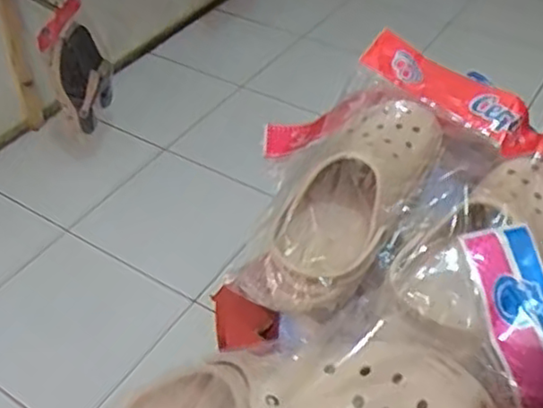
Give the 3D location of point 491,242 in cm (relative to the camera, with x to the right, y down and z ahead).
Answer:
(12.3, 2.1, 38.1)

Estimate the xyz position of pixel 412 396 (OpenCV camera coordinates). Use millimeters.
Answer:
(71, 98, 345)

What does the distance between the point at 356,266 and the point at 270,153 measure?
0.936 feet

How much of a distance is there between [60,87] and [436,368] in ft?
4.717

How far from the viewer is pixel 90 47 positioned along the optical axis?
5.434 feet

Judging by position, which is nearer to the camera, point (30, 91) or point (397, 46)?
point (397, 46)

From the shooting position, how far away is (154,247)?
1939 mm

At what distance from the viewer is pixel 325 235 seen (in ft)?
1.824

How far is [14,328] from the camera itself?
4.817 ft

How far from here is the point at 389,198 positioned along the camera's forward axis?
554 millimetres

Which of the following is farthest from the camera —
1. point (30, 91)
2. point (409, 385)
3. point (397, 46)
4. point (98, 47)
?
point (30, 91)

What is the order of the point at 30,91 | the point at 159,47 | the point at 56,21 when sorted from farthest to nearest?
1. the point at 159,47
2. the point at 30,91
3. the point at 56,21

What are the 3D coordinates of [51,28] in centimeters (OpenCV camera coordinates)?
(-52.4, -41.9, 151.7)

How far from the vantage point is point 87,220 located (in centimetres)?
182.7

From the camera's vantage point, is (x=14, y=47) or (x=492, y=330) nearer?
(x=492, y=330)

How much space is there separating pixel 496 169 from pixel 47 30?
46.62 inches

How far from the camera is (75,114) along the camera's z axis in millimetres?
1663

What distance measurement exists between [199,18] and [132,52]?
34.6 cm

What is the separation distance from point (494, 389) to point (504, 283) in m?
0.058

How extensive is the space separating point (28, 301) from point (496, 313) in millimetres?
1321

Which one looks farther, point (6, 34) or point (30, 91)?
point (30, 91)

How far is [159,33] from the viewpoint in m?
2.372

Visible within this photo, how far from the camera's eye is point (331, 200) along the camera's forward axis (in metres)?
0.558
